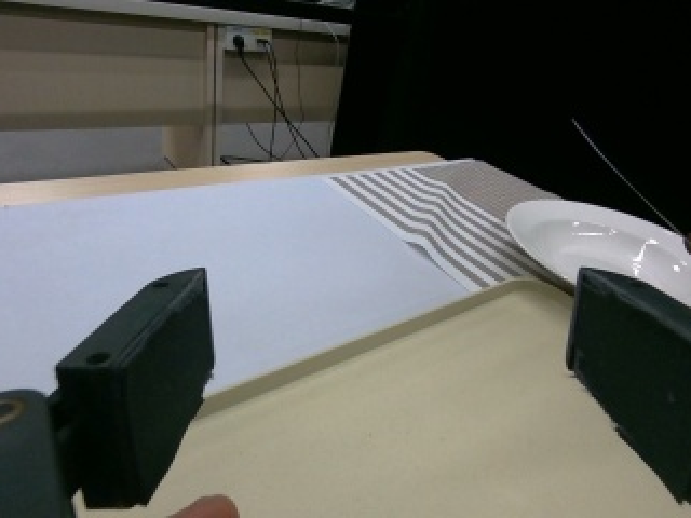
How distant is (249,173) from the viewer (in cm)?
57.2

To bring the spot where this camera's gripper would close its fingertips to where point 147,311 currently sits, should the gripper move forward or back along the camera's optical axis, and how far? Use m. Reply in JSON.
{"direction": "back", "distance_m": 0.035}

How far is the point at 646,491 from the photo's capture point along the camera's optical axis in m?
0.25

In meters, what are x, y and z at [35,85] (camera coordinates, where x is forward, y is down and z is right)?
(1.300, -0.482, -0.858)

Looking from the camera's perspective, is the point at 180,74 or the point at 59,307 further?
the point at 180,74

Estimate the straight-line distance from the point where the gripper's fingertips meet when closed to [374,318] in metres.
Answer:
0.24

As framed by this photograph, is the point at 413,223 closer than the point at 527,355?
No

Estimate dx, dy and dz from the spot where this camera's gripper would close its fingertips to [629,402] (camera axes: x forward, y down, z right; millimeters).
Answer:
(-30, 18, 40)

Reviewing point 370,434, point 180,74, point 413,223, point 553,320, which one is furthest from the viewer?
point 180,74

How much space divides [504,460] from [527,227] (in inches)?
10.89

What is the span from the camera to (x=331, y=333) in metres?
0.33

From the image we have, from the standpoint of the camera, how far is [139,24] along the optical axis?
1.36 m

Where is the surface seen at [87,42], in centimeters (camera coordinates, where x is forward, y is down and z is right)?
(131.6, -60.9, -72.4)

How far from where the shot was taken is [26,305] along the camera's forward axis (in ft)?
1.00

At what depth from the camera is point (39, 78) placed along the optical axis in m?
1.30

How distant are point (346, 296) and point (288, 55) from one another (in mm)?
1472

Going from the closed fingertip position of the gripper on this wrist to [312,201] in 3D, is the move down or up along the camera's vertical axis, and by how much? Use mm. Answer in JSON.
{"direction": "up", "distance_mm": 69}

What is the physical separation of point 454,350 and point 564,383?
0.08 metres

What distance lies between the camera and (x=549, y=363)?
1.089 feet

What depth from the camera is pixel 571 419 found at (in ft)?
0.94

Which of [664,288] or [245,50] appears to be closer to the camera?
[664,288]

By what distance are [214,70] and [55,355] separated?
1.44 metres

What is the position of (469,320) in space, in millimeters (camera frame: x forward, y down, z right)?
(360, 47, 96)

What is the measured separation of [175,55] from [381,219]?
1260 millimetres

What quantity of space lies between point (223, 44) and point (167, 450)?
161.6 cm

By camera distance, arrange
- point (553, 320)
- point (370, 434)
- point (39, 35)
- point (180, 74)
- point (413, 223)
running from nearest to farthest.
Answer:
point (370, 434) < point (553, 320) < point (413, 223) < point (39, 35) < point (180, 74)

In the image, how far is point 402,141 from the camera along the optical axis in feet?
4.25
